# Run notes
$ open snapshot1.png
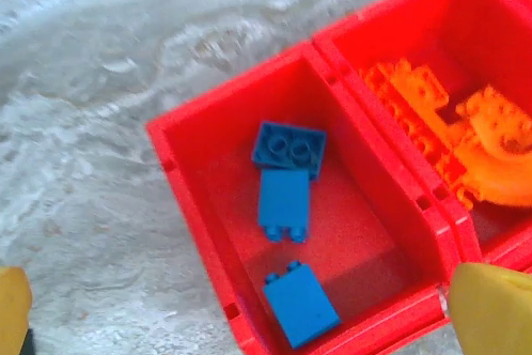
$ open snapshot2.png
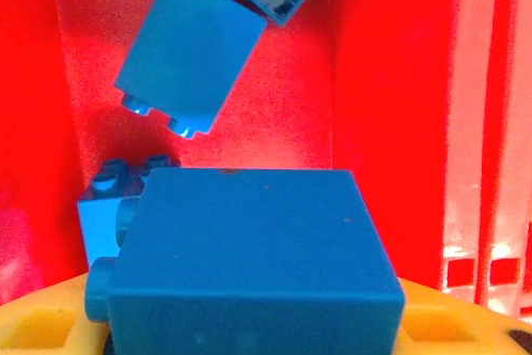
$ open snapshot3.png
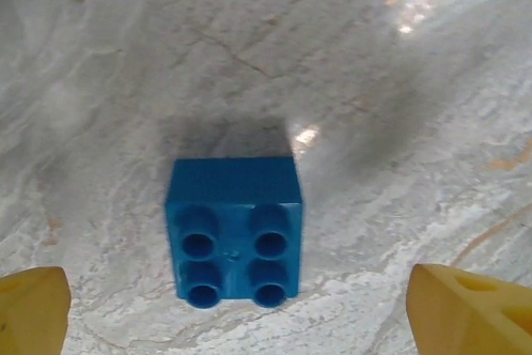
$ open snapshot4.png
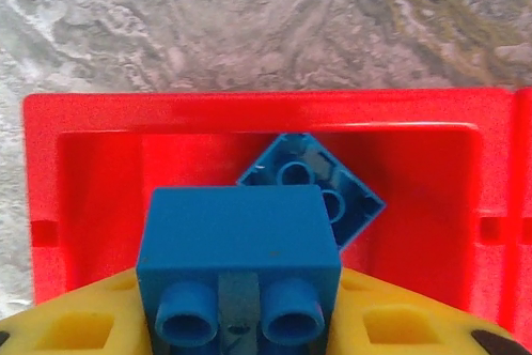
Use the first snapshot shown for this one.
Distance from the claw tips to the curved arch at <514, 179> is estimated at 0.243 meters.
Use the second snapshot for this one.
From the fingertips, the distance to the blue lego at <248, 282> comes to 0.040 meters.
